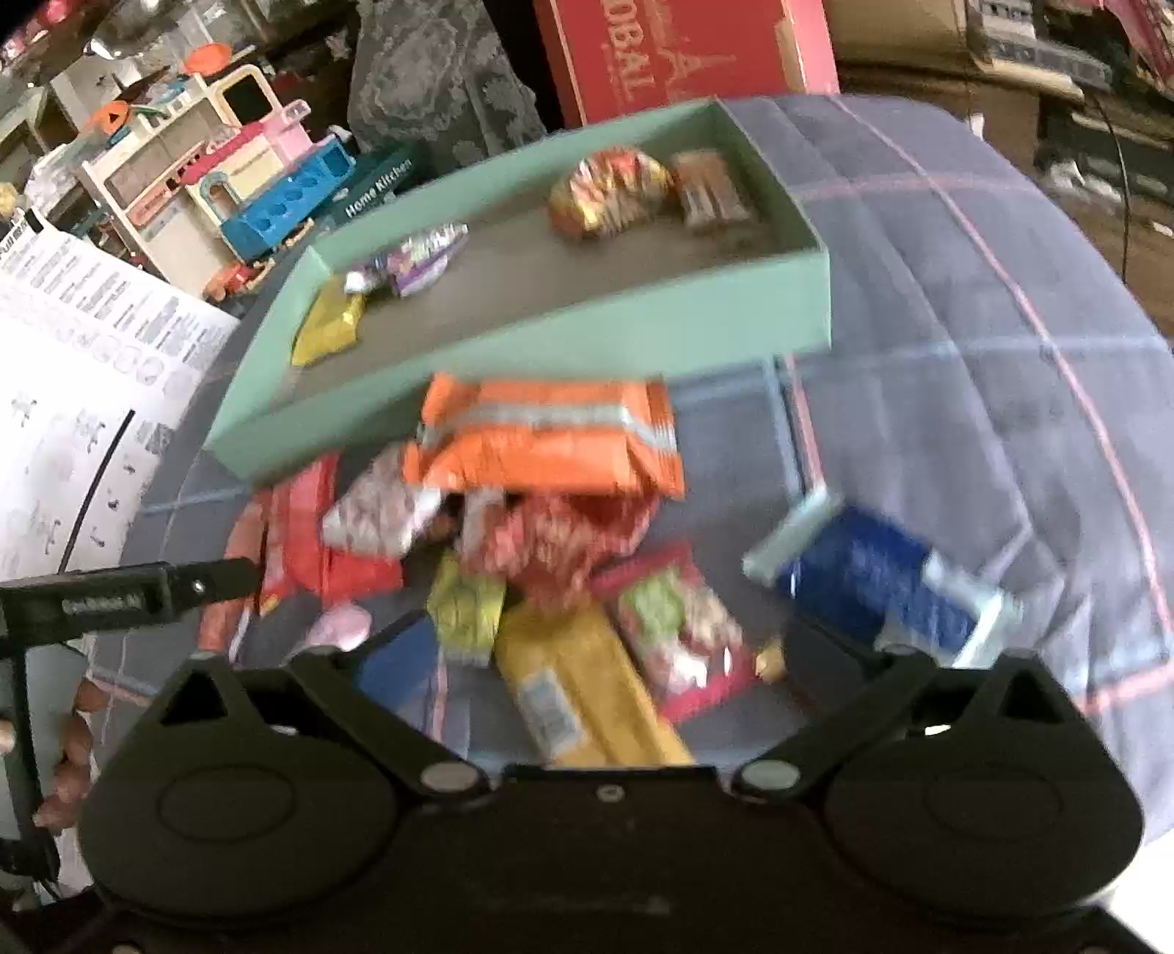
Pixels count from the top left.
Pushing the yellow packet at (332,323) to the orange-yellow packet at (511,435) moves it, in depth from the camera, closer
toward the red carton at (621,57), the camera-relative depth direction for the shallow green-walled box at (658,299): farther
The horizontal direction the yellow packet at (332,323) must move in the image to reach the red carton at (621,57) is right.
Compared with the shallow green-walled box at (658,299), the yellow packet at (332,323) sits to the left in the photo.
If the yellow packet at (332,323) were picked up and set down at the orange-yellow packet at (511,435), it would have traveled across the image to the right.
